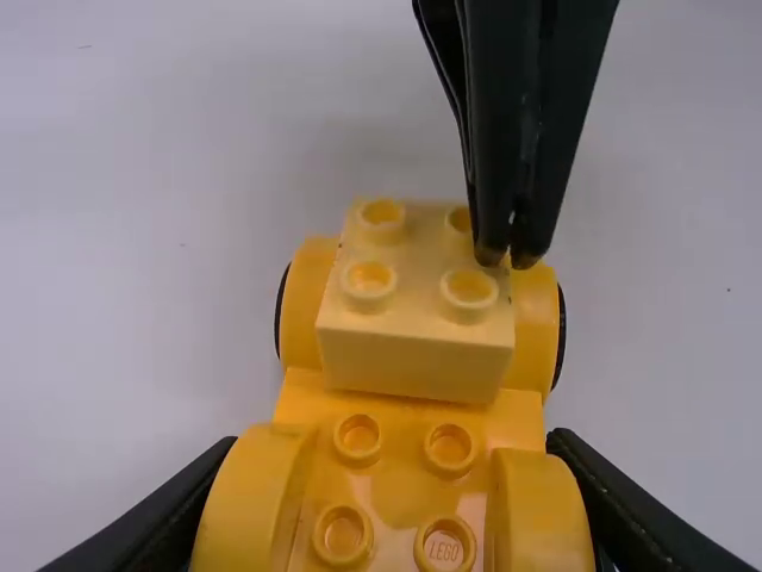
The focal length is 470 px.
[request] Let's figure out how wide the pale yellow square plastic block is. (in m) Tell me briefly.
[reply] 0.033 meters or so.
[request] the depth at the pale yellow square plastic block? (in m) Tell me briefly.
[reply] Maybe 0.081 meters.
